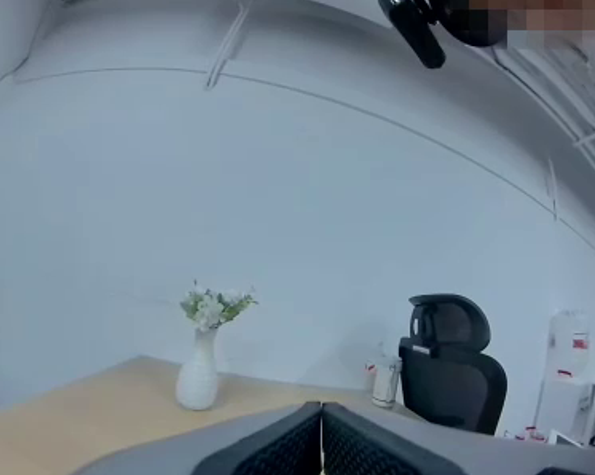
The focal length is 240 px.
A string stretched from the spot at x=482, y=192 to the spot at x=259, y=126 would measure 1.34m.
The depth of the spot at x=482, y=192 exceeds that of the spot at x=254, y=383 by 0.52m.
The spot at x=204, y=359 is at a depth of 0.52m.
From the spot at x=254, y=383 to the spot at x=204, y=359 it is 0.34m.
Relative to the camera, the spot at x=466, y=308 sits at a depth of 0.55m.
